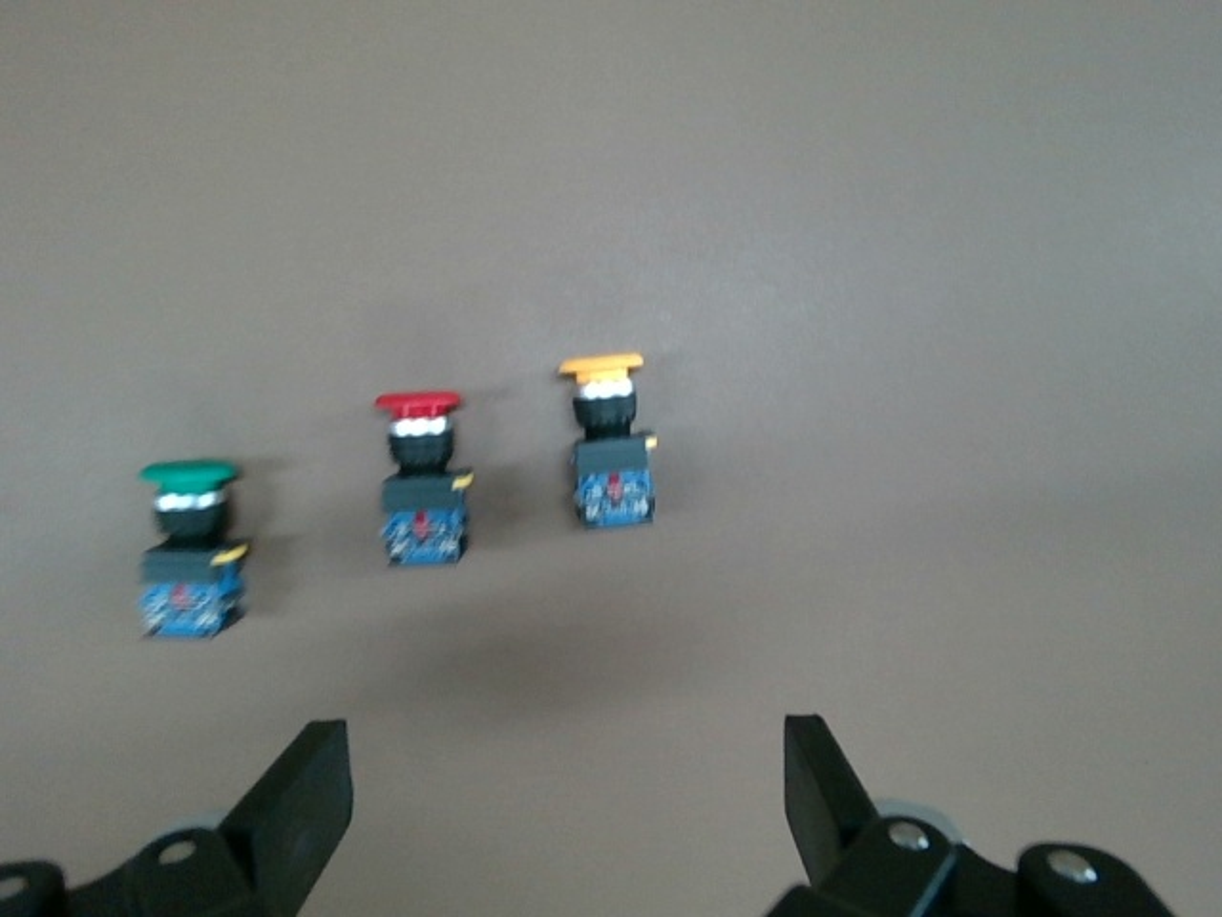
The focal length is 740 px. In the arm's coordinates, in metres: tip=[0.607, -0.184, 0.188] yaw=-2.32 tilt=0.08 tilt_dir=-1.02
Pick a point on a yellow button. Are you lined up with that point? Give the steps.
Yellow button: at (613, 449)
Going straight down, the gripper lands at: (581, 564)
Offset right in the picture ≈ 0.016 m
Offset up in the picture ≈ 0.057 m
Picture right, in the arm's axes = (cos(yaw), sin(yaw)) = (cos(-2.32), sin(-2.32)) = (-0.681, -0.732)
Picture up, in the arm's axes = (-sin(yaw), cos(yaw)) = (0.732, -0.681)
Move = offset right × picture right + offset up × picture up = 0.016 × (-0.681, -0.732) + 0.057 × (0.732, -0.681) = (0.031, -0.051) m
Goal = tip + move = (0.607, -0.184) + (0.031, -0.051) = (0.638, -0.235) m
Distance to move = √(0.031² + (-0.051)²) = 0.060 m
Lined up (within 0.02 m)? 0.060 ≥ 0.02, so no
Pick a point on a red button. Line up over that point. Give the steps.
Red button: at (421, 478)
Going straight down, the gripper lands at: (581, 564)
Offset right in the picture ≈ -0.071 m
Offset up in the picture ≈ 0.046 m
Picture right, in the arm's axes = (cos(yaw), sin(yaw)) = (cos(-2.32), sin(-2.32)) = (-0.681, -0.732)
Picture up, in the arm's axes = (-sin(yaw), cos(yaw)) = (0.732, -0.681)
Move = offset right × picture right + offset up × picture up = -0.071 × (-0.681, -0.732) + 0.046 × (0.732, -0.681) = (0.082, 0.021) m
Goal = tip + move = (0.607, -0.184) + (0.082, 0.021) = (0.689, -0.163) m
Distance to move = √(0.082² + 0.021²) = 0.085 m
Lined up before moving (within 0.02 m)? 0.085 ≥ 0.02, so no
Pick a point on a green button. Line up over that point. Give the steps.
Green button: at (193, 543)
Going straight down, the gripper lands at: (581, 564)
Offset right in the picture ≈ -0.180 m
Offset up in the picture ≈ 0.017 m
Picture right, in the arm's axes = (cos(yaw), sin(yaw)) = (cos(-2.32), sin(-2.32)) = (-0.681, -0.732)
Picture up, in the arm's axes = (-sin(yaw), cos(yaw)) = (0.732, -0.681)
Move = offset right × picture right + offset up × picture up = -0.180 × (-0.681, -0.732) + 0.017 × (0.732, -0.681) = (0.135, 0.120) m
Goal = tip + move = (0.607, -0.184) + (0.135, 0.120) = (0.742, -0.064) m
Distance to move = √(0.135² + 0.120²) = 0.181 m
Lined up before moving (within 0.02 m)? 0.181 ≥ 0.02, so no
